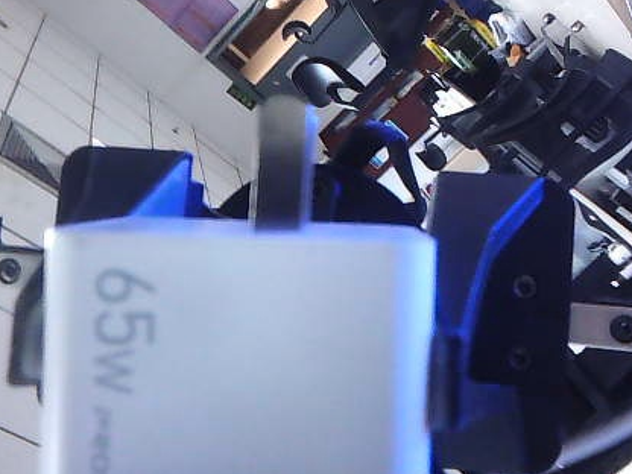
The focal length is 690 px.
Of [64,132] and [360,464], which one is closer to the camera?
[360,464]

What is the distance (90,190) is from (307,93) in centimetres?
170.6

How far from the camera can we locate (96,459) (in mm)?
73

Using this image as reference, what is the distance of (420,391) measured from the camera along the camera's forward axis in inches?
2.96

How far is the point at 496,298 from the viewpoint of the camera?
0.502 feet

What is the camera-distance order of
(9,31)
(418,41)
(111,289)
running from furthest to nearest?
(9,31)
(418,41)
(111,289)

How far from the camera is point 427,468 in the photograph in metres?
0.08

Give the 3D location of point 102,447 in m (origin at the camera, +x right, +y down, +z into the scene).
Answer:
(-0.022, 0.021, 0.073)

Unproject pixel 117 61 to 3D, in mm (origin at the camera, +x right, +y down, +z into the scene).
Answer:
(-1813, -1604, 6226)

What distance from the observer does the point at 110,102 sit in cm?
555.9

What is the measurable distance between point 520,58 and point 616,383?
14.966ft

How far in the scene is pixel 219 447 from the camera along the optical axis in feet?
0.24

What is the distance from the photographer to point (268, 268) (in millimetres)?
72

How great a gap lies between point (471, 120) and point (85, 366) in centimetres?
377.1

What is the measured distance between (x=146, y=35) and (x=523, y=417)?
6.49 metres

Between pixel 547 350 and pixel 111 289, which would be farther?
pixel 547 350

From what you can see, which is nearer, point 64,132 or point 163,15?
point 64,132

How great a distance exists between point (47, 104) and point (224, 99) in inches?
82.50

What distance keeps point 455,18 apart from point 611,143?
2536 millimetres

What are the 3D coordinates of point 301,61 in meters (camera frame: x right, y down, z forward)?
(-0.037, -0.446, 1.727)

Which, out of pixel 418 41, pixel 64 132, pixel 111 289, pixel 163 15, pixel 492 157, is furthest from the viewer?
pixel 163 15

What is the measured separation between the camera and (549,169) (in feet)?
10.34

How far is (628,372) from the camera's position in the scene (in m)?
0.50
